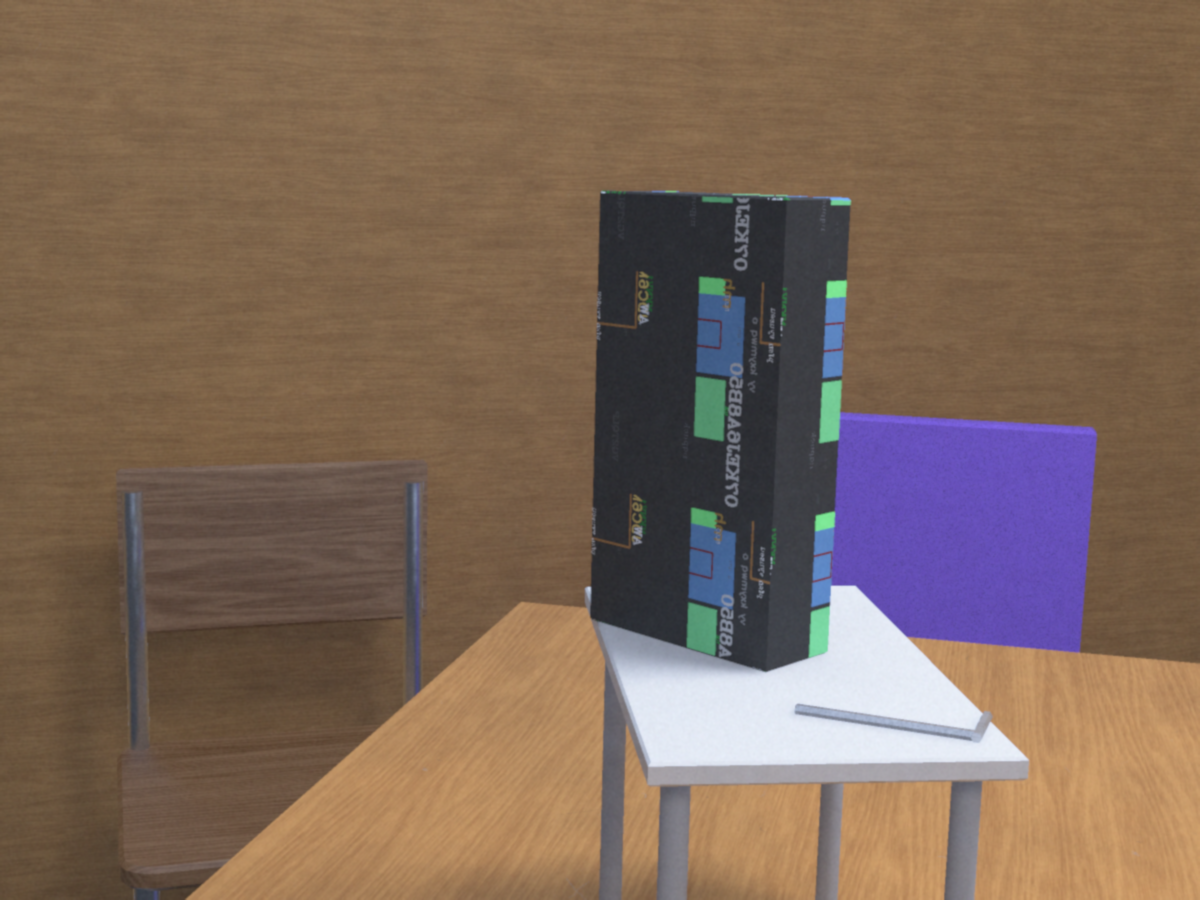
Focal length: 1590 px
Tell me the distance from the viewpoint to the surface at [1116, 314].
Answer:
2.82 m
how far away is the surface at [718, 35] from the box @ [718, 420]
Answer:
2.04 m
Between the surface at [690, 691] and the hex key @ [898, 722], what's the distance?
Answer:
0.08 m
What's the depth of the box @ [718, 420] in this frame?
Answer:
0.58 m
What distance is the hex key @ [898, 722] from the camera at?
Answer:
0.52 m
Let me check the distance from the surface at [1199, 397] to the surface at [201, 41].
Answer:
1.85 m
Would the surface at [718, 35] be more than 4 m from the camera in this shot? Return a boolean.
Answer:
False
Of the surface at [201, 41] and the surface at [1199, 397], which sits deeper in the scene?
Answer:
The surface at [1199, 397]
